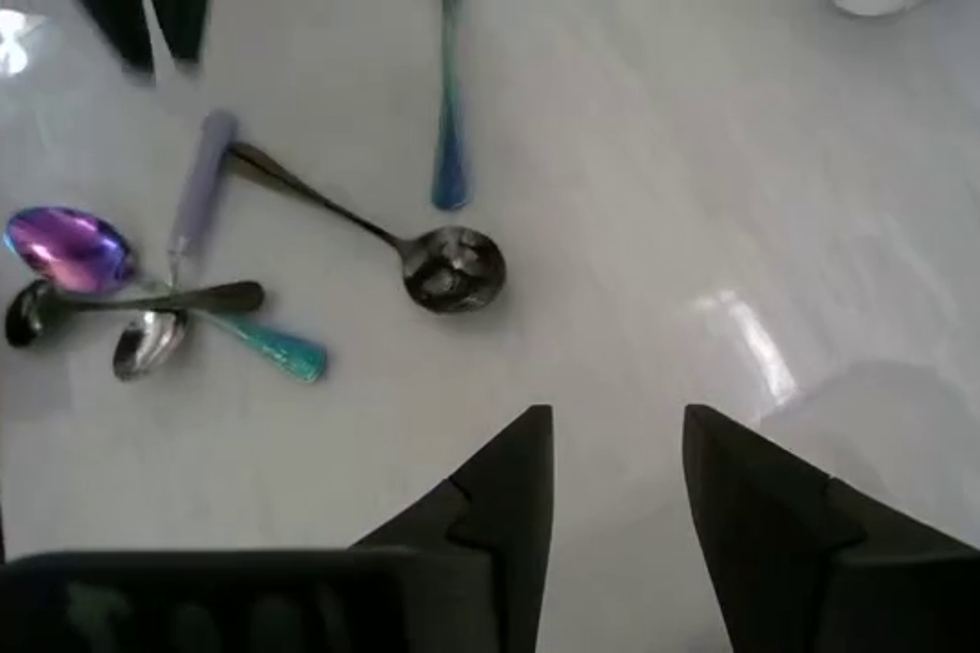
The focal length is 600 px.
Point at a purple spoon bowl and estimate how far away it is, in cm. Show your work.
Pixel: (58, 236)
Edge pixels: (51, 280), (91, 215)
Apparent size = sqrt((91 - 51)^2 + (280 - 215)^2) = 76 px
True size ≈ 4.1 cm
Distance = focal length * true size / apparent size = 600 * 4.1 / 76 = 32.4 cm
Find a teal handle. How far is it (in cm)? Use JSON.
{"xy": [293, 352], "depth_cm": 29.4}
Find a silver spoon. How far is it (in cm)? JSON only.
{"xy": [454, 260], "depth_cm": 26.2}
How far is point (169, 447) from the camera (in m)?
0.30
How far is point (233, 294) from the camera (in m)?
0.30
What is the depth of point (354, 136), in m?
0.33
